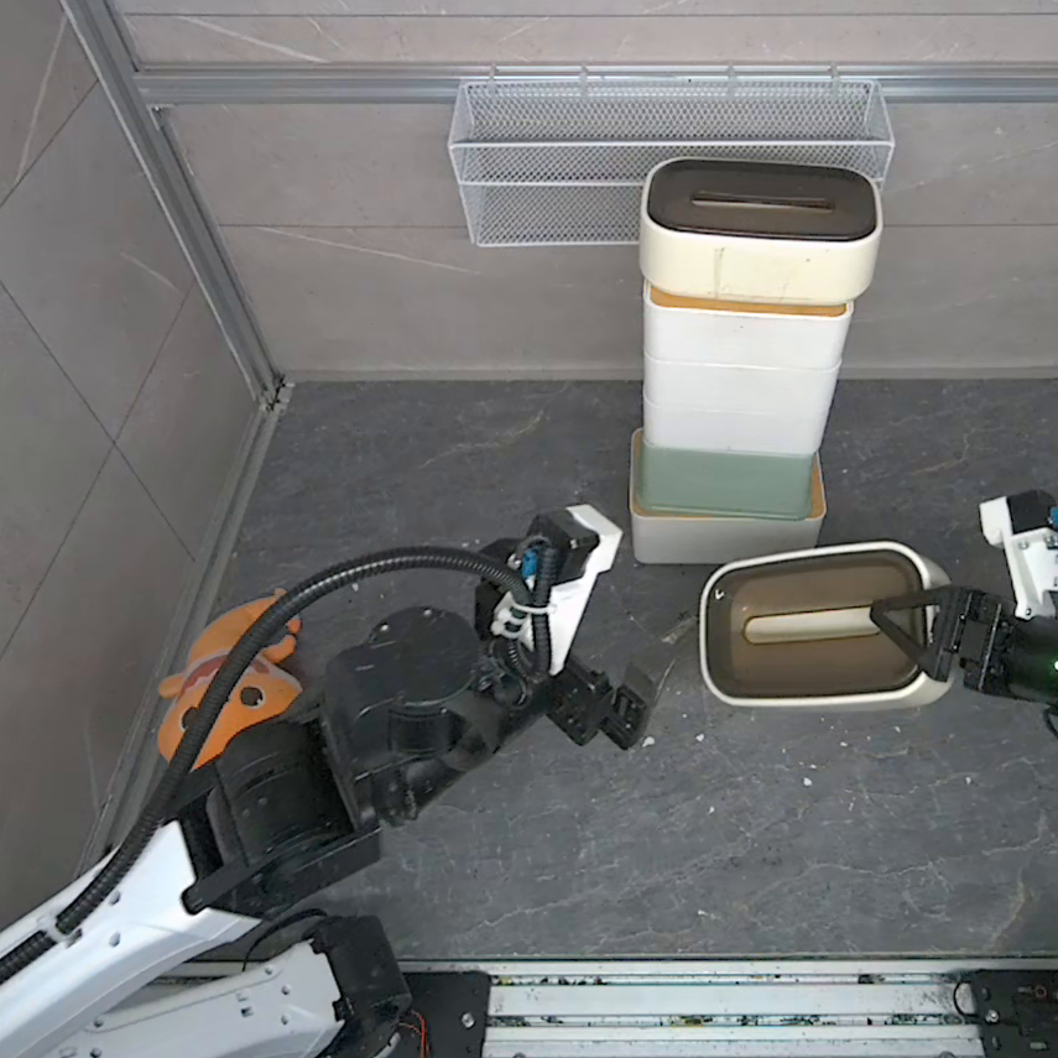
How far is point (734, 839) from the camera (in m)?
0.847
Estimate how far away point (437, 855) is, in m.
0.841
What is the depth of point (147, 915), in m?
0.416
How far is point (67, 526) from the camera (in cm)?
86.6
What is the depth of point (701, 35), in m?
0.911
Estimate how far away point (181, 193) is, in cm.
101.1
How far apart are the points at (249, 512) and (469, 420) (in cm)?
29.2
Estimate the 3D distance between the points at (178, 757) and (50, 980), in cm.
11.2
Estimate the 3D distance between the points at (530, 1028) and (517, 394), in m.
0.732
